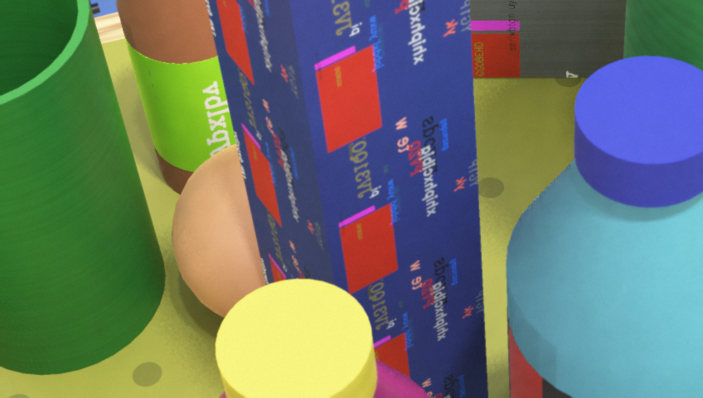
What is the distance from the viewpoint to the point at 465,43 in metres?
0.346

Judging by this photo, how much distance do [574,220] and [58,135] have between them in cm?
15.4

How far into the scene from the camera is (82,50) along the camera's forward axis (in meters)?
0.419

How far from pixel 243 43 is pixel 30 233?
11.6cm

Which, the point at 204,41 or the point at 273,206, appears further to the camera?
the point at 204,41

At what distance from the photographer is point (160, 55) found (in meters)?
0.479

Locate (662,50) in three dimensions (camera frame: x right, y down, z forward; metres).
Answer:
(0.074, -0.035, 0.379)

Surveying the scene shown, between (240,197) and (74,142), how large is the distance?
5.2cm

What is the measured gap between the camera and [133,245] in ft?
1.553

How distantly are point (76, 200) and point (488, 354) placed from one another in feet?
0.431

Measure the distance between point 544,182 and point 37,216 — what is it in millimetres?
171

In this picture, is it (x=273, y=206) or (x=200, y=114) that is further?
(x=200, y=114)

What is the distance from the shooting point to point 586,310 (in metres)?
0.335

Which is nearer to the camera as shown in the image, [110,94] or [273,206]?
[273,206]

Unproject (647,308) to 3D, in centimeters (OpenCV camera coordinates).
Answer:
(6.1, 2.3, 33.0)

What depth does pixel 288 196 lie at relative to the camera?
0.379m

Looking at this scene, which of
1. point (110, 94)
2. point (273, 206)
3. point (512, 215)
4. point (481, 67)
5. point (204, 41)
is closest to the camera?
point (273, 206)

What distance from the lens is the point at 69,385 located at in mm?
484

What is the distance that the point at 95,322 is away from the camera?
0.476 meters

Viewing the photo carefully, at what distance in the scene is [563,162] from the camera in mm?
525

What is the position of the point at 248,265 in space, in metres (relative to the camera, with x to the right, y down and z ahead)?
(-0.029, 0.019, 0.453)

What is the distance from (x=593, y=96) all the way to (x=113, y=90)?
0.172 metres

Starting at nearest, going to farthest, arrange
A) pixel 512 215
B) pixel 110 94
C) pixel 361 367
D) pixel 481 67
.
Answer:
1. pixel 361 367
2. pixel 110 94
3. pixel 512 215
4. pixel 481 67
